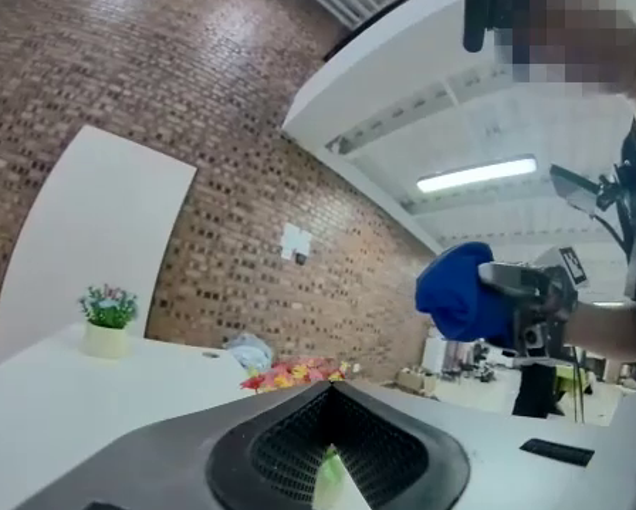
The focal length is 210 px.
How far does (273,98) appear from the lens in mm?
1844

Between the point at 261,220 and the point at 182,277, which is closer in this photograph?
the point at 182,277

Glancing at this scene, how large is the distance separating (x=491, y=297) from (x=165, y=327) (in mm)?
1640

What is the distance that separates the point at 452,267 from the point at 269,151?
1.92m

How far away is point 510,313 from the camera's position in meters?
0.20

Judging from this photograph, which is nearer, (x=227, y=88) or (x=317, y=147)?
(x=227, y=88)

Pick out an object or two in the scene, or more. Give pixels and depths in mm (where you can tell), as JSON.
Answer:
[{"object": "flowers", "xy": [295, 371]}, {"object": "cloth", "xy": [457, 294], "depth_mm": 205}]

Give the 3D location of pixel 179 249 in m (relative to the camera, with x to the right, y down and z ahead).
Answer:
(-0.935, -0.054, 1.332)

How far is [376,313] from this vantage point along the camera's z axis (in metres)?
2.58

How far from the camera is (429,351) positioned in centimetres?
326.9

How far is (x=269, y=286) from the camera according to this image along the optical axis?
1724 millimetres

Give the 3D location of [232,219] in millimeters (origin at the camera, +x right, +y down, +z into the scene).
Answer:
(-646, -274, 1574)

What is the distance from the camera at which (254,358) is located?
1288mm

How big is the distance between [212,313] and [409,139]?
8.203 feet

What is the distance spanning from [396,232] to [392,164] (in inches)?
37.07

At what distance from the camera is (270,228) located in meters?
1.77

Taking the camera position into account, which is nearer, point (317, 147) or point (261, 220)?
point (261, 220)

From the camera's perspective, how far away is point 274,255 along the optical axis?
177.6 cm
